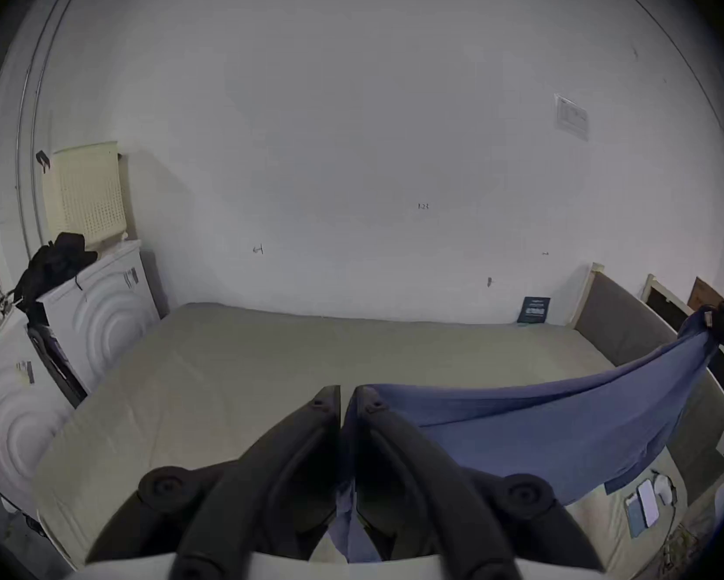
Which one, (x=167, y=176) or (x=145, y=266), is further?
(x=145, y=266)

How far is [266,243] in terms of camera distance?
3.012 ft

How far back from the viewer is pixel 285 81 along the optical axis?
2.086 ft

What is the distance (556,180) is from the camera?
762mm

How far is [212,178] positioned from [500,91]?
1164 millimetres

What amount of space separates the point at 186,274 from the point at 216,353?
52.0 centimetres

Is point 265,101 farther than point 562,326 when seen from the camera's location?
No

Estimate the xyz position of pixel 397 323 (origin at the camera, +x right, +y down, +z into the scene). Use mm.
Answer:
(146, 135, 987)

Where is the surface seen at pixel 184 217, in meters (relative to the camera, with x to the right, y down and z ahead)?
(-0.772, -0.316, 0.867)

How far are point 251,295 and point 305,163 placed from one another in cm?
60.5

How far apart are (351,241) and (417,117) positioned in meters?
0.516

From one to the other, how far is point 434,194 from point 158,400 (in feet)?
3.693

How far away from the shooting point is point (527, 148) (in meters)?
0.719

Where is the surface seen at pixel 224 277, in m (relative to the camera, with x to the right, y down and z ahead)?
(-0.608, -0.056, 0.987)

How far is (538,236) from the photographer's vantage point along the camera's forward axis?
2.873ft

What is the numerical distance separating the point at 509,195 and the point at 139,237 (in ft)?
5.609

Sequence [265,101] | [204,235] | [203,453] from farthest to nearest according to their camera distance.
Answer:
1. [204,235]
2. [265,101]
3. [203,453]

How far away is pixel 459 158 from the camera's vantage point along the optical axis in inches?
30.04

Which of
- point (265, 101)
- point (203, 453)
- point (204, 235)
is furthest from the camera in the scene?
point (204, 235)

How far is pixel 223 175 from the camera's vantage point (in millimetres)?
794

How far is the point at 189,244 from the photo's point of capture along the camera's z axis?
92.3cm

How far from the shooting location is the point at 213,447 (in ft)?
1.449
